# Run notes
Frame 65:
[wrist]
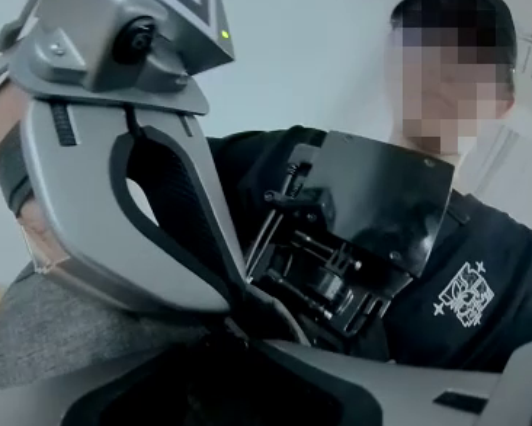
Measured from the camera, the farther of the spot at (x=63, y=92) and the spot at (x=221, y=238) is the spot at (x=221, y=238).
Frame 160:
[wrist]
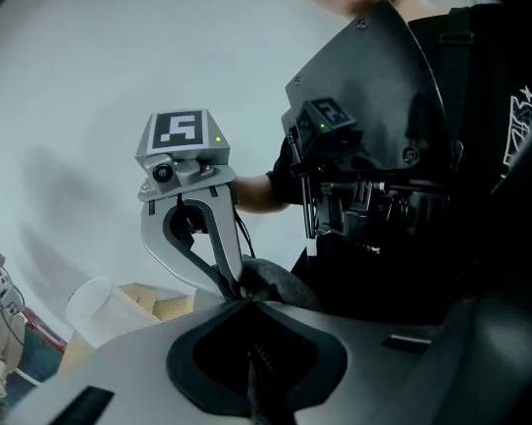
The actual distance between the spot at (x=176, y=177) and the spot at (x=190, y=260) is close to 68 mm.
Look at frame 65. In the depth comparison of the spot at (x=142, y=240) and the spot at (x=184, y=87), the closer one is the spot at (x=142, y=240).
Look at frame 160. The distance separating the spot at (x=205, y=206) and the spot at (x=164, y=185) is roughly 39 mm.
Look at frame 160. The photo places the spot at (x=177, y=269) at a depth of 87 mm.
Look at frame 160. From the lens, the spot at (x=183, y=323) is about 59 mm away.
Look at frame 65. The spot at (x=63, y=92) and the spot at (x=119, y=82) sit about 29 mm from each other.
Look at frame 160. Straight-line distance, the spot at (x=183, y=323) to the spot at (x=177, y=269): 39 mm.
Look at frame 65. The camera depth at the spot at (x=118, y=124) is 81 mm.
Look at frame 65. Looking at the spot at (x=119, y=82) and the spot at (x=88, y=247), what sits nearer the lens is the spot at (x=88, y=247).
